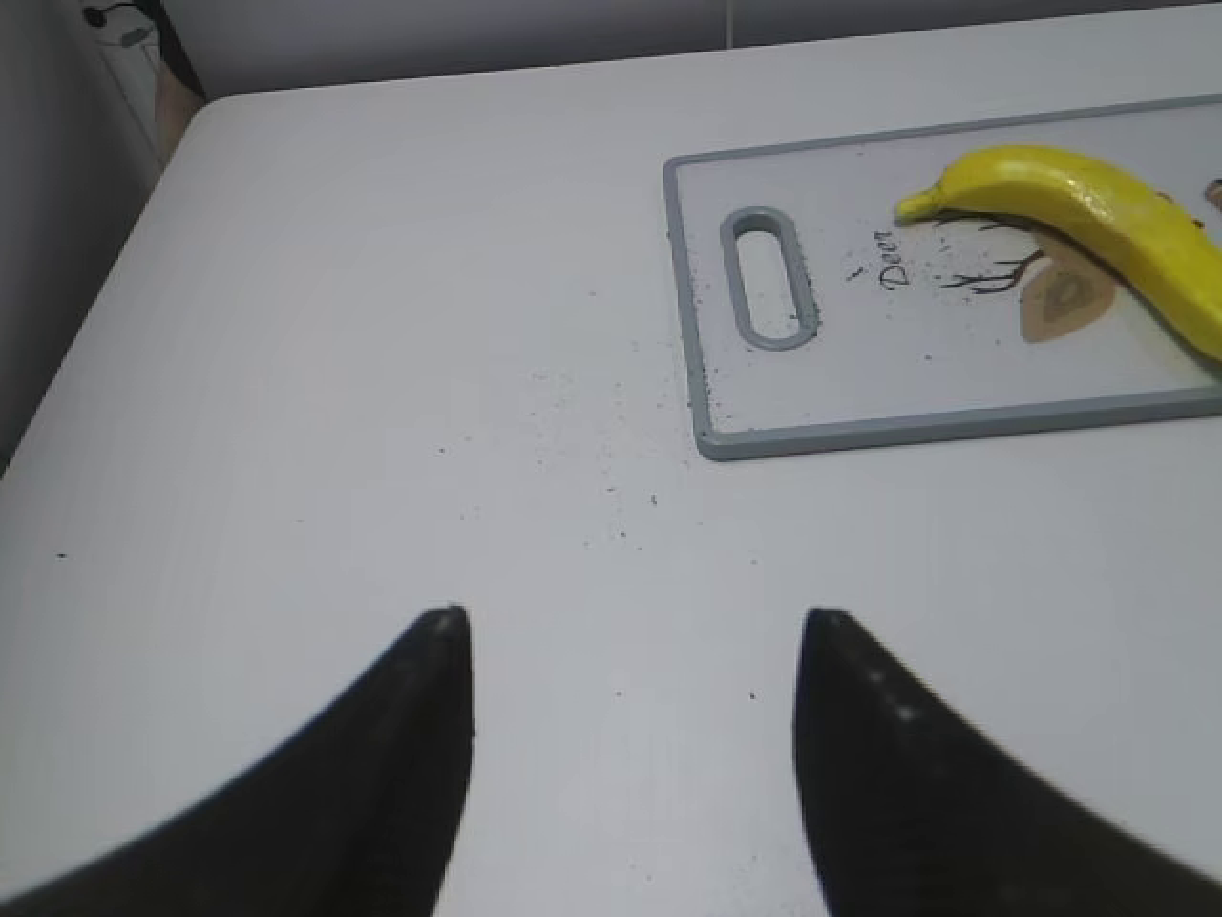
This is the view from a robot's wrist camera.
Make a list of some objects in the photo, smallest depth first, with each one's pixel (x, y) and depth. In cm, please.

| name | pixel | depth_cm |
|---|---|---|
| yellow banana | [1146, 237] | 44.1 |
| gray cutting board | [886, 335] | 45.6 |

